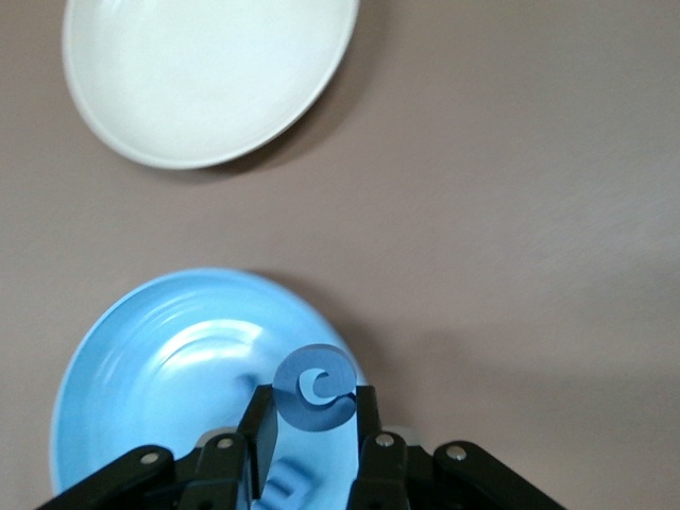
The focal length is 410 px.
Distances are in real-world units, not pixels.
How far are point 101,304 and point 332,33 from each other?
0.774ft

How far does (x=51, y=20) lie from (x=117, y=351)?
0.263 meters

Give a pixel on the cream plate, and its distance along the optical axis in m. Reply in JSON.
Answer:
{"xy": [201, 74], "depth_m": 0.280}

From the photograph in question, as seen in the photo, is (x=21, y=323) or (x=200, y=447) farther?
(x=21, y=323)

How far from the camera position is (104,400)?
10.16 inches

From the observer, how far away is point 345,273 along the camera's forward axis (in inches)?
9.64

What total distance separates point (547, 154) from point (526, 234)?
4.6 cm

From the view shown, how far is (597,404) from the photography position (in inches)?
8.23

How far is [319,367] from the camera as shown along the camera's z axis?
149 millimetres

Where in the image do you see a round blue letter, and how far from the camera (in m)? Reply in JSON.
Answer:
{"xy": [315, 387], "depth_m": 0.149}

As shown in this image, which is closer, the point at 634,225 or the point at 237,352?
the point at 634,225

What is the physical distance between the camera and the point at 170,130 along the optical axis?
280 mm

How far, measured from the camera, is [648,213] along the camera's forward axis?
211 millimetres

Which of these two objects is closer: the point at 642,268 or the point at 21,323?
the point at 642,268

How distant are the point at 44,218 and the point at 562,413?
364 millimetres

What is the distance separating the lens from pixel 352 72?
255 millimetres

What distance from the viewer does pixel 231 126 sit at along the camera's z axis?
10.56 inches

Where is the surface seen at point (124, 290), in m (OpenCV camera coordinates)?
(-0.149, 0.023, 0.281)

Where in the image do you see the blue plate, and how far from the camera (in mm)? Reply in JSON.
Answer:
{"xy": [138, 361], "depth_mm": 260}

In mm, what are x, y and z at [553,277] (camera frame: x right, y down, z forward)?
(113, 11, 219)
